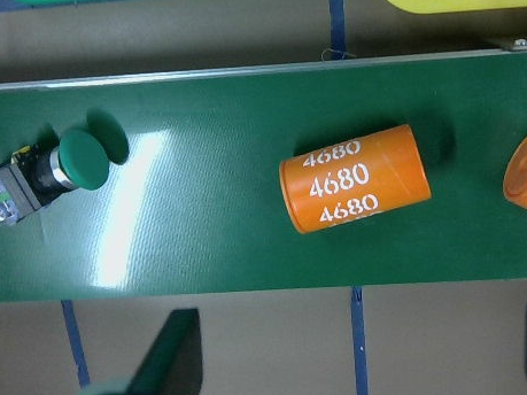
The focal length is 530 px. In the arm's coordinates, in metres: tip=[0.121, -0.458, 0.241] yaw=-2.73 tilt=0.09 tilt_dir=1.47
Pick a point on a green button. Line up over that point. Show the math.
Green button: pixel (84, 162)
Going straight down, the gripper lands at: (353, 179)
Error right in the picture ~ -0.163 m
Error up in the picture ~ 0.006 m
Picture right, in the arm's axes = (cos(yaw), sin(yaw)) = (cos(-2.73), sin(-2.73)) = (-0.916, -0.400)
Picture up, in the arm's axes = (-sin(yaw), cos(yaw)) = (0.400, -0.916)
Move = error right * picture right + error up * picture up = -0.163 * (-0.916, -0.400) + 0.006 * (0.400, -0.916) = (0.152, 0.060) m
Target = tip + move = (0.121, -0.458) + (0.152, 0.060) = (0.273, -0.398) m
Distance to move = sqrt(0.152**2 + 0.060**2) = 0.163 m
Lined up to begin with (within 0.02 m)? 0.163 >= 0.02, so no
